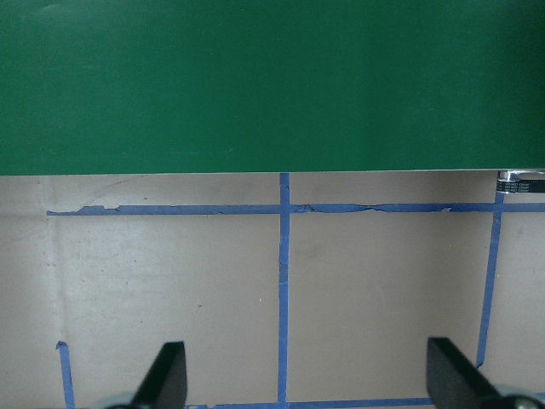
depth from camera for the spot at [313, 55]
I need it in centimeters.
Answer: 32.6 cm.
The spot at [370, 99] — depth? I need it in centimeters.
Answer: 33.5 cm.
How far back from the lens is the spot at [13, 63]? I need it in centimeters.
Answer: 31.6 cm.
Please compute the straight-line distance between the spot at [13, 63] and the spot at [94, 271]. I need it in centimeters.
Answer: 21.6 cm.
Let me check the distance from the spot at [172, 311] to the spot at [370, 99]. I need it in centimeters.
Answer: 30.4 cm.
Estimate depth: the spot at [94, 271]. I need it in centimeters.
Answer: 42.4 cm.
